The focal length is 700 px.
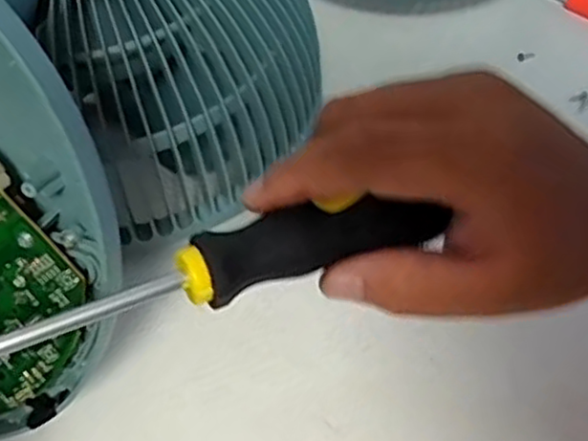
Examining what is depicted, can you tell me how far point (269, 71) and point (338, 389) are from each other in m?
0.20

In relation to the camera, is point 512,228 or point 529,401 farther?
point 529,401

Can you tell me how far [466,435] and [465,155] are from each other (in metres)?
0.17

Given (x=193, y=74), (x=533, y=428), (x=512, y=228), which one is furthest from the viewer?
(x=193, y=74)

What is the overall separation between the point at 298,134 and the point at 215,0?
116 mm

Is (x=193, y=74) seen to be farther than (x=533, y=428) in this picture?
Yes

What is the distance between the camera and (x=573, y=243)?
0.21 metres

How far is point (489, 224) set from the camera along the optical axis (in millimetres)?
202

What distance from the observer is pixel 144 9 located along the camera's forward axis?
361 millimetres

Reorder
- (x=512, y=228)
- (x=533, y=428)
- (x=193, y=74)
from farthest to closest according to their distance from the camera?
(x=193, y=74)
(x=533, y=428)
(x=512, y=228)

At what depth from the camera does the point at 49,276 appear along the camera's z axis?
250 millimetres

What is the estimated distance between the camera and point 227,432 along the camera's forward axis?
1.068 feet

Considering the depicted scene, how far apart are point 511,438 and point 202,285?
0.18 metres

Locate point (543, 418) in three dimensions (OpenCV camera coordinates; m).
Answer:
(0.108, 0.085, 0.320)

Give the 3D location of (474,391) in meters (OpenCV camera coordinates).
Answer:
(0.080, 0.076, 0.325)

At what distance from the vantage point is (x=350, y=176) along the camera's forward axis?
19.5 centimetres

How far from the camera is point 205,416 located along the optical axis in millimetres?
330

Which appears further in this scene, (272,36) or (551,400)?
(272,36)

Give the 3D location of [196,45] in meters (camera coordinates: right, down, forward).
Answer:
(-0.055, -0.099, 0.386)

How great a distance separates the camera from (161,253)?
369 millimetres

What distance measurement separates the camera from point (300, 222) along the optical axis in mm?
211

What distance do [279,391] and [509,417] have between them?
0.10m

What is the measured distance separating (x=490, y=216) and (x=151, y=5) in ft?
0.78
